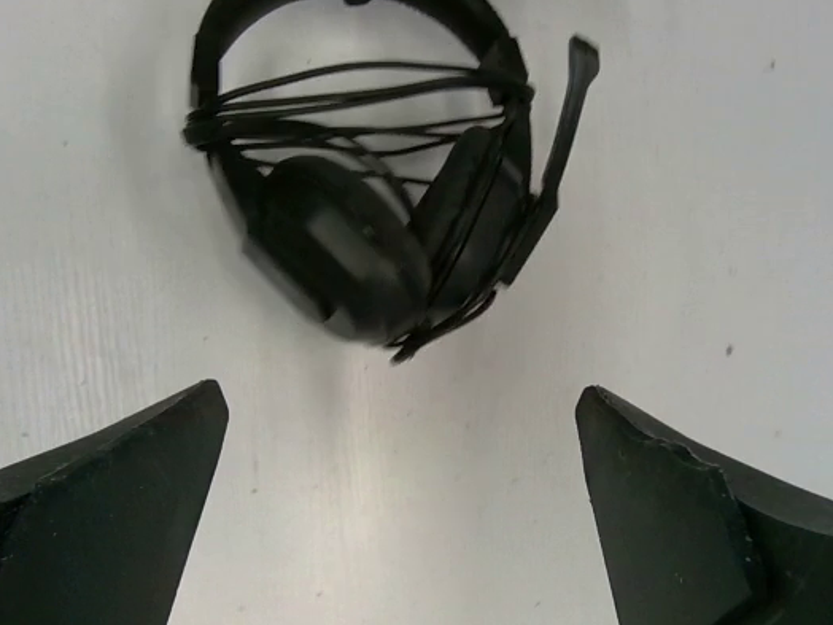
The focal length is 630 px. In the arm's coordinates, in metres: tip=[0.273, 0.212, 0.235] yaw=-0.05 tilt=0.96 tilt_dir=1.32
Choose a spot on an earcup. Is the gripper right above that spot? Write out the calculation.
Earcup: at (328, 231)
Spot straight below the gripper: (310, 374)
Offset right in the picture ≈ -0.005 m, after correcting for the viewing angle (in raw pixels, the point is right of the landing spot)
Offset up in the picture ≈ 0.060 m
Picture right, in the arm's axes = (cos(yaw), sin(yaw)) = (cos(-0.05), sin(-0.05)) = (0.999, -0.050)
Picture up, in the arm's axes = (-sin(yaw), cos(yaw)) = (0.050, 0.999)
Move = offset right * picture right + offset up * picture up = -0.005 * (0.999, -0.050) + 0.060 * (0.050, 0.999) = (-0.002, 0.060) m
New position = tip + move = (0.273, 0.212) + (-0.002, 0.060) = (0.271, 0.272) m
Distance to move = sqrt((-0.002)^2 + 0.060^2) = 0.060 m
Lined up (within 0.02 m)? 0.060 >= 0.02, so no
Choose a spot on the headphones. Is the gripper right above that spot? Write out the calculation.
Headphones: at (391, 274)
Spot straight below the gripper: (310, 374)
Offset right in the picture ≈ 0.020 m
Offset up in the picture ≈ 0.044 m
Picture right, in the arm's axes = (cos(yaw), sin(yaw)) = (cos(-0.05), sin(-0.05)) = (0.999, -0.050)
Picture up, in the arm's axes = (-sin(yaw), cos(yaw)) = (0.050, 0.999)
Move = offset right * picture right + offset up * picture up = 0.020 * (0.999, -0.050) + 0.044 * (0.050, 0.999) = (0.022, 0.043) m
New position = tip + move = (0.273, 0.212) + (0.022, 0.043) = (0.295, 0.255) m
Distance to move = sqrt(0.022^2 + 0.043^2) = 0.048 m
Lined up (within 0.02 m)? 0.048 >= 0.02, so no
